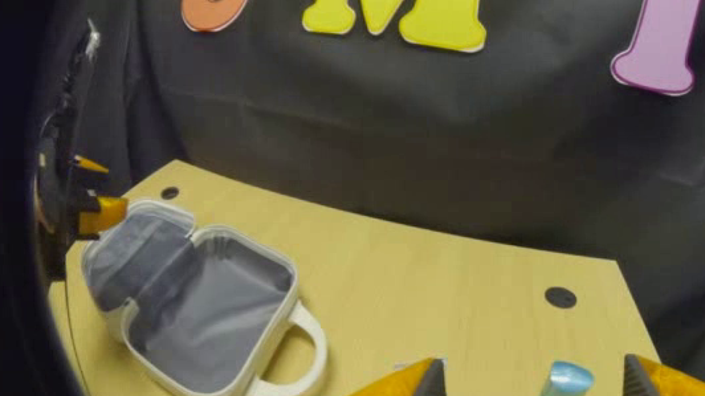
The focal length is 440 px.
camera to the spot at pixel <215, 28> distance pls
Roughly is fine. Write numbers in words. Eight hundred fifty-two millimetres
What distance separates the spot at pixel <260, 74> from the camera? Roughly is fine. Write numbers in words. Eight hundred thirty-three millimetres
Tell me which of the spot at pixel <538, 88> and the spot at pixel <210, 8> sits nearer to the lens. The spot at pixel <538, 88>
